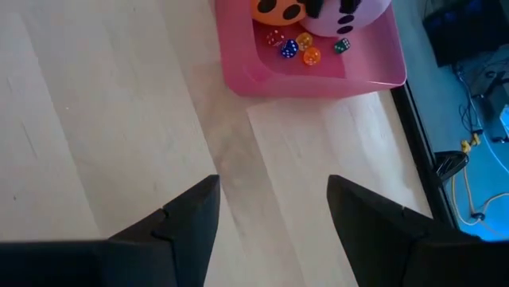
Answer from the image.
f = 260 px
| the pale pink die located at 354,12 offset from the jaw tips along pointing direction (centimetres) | 18.5 |
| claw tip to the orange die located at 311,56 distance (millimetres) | 220 |
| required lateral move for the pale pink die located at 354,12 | right |
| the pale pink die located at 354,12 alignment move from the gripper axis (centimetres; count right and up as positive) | [8.8, 8.7] |
